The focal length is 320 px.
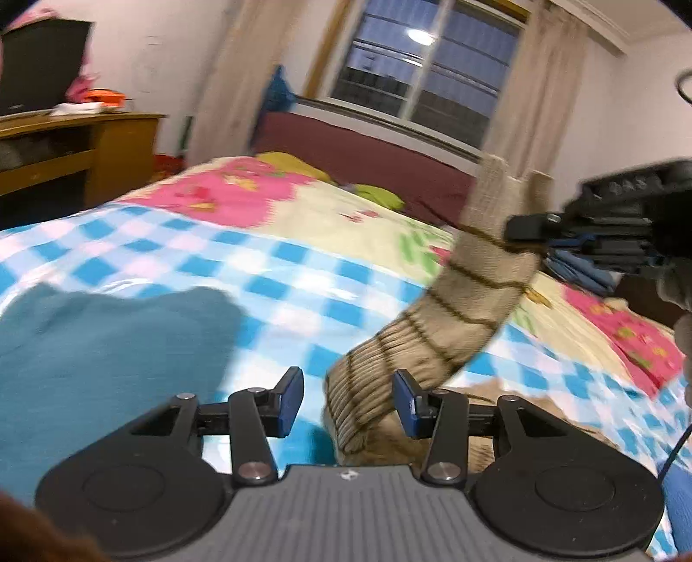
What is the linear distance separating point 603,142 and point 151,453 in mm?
2584

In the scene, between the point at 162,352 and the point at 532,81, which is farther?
the point at 532,81

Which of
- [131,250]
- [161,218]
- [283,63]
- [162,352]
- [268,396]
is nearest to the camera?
[268,396]

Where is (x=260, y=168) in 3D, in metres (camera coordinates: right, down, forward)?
(-0.307, -0.456, 1.021)

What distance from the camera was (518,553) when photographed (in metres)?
0.035

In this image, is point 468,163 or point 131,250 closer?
point 131,250

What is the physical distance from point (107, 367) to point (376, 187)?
6.155 ft

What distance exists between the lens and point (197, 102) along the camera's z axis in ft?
5.813

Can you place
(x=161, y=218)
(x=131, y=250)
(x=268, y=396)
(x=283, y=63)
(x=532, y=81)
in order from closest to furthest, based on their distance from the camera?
1. (x=268, y=396)
2. (x=131, y=250)
3. (x=161, y=218)
4. (x=532, y=81)
5. (x=283, y=63)

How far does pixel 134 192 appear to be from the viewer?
2.021 ft

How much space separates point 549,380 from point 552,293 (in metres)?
0.697

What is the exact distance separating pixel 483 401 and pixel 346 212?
69.1 centimetres

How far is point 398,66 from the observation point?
6.352 feet

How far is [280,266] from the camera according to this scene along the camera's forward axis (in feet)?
1.583

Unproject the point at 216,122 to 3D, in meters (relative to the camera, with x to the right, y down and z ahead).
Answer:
(-0.887, -1.186, 1.779)

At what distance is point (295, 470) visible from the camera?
6.0 cm

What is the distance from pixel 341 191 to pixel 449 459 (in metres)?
1.202

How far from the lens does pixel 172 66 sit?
53.47 inches

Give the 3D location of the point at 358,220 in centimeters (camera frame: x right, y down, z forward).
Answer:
(2.6, -22.3, 88.0)

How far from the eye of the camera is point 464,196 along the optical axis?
195.6cm

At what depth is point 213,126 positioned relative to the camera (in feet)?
5.870

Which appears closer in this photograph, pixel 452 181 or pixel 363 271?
pixel 363 271

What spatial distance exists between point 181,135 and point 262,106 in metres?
0.605
